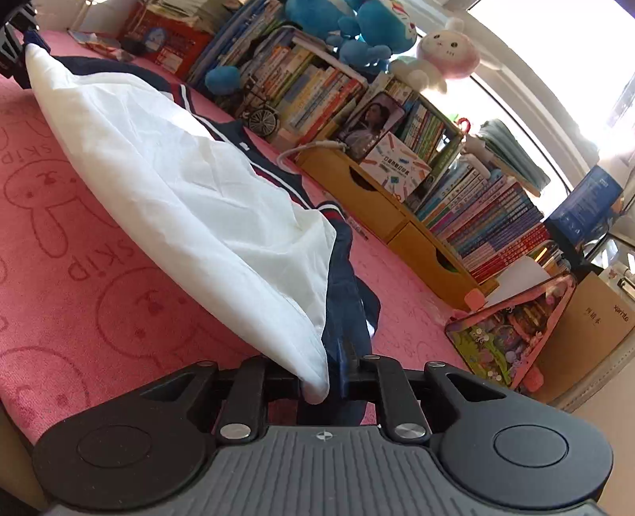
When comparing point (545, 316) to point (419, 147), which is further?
point (419, 147)

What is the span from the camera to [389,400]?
0.069 m

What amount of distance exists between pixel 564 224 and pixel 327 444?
724mm

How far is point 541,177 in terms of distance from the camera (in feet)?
1.794

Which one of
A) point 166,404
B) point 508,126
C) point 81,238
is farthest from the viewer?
point 508,126

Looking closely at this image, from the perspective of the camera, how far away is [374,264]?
1.583ft

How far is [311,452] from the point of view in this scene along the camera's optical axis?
0.050 meters

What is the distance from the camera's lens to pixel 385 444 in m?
0.052

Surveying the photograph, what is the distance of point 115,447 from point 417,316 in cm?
45.5

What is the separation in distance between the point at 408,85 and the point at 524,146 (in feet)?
1.263

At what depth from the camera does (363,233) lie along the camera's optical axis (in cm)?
54.9

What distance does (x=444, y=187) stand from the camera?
0.572 meters

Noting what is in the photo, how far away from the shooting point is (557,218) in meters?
0.520

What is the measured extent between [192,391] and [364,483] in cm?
5.0

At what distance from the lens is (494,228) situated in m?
0.579

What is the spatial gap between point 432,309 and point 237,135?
1.409 feet

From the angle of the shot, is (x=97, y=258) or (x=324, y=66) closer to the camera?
(x=97, y=258)

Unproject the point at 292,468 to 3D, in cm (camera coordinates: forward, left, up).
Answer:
(4.6, 0.6, -3.5)

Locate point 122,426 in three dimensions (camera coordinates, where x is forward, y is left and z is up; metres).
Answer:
(0.049, 0.045, -0.034)

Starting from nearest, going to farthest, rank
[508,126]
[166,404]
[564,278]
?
[166,404], [564,278], [508,126]

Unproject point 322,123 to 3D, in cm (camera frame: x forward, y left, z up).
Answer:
(55.5, 0.4, 30.8)

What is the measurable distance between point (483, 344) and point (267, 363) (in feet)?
1.539

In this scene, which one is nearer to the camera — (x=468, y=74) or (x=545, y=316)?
(x=545, y=316)
